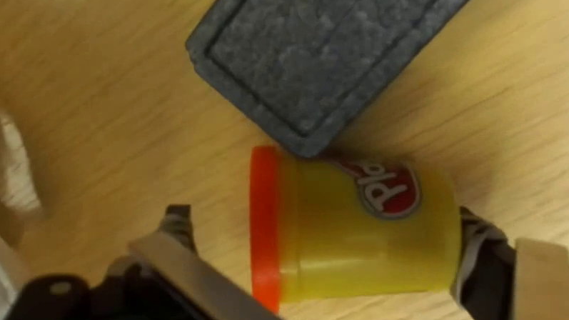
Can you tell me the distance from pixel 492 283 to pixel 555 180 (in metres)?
0.06

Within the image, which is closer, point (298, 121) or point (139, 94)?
point (298, 121)

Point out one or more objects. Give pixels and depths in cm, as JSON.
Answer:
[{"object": "grey block", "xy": [352, 16], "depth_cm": 13.7}, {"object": "yellow tub", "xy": [360, 238], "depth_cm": 14.2}]

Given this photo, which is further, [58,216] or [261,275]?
[58,216]

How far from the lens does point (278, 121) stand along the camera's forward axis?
14.8 centimetres

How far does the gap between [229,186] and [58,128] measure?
2.74 inches

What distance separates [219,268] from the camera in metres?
0.20

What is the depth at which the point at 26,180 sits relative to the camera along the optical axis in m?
0.20

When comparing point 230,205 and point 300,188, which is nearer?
point 300,188

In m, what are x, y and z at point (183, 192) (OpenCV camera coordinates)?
(-0.039, 0.012, 0.195)

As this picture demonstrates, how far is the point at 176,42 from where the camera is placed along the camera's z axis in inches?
6.93

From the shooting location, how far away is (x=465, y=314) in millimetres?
198

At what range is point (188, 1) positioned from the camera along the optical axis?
171 mm

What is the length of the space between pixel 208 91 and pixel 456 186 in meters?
0.09

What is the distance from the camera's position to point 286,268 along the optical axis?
0.460ft

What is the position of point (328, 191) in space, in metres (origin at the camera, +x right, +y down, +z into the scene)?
(0.012, 0.008, 0.146)

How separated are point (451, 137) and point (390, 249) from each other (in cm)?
5.3

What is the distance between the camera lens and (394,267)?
14.4 cm
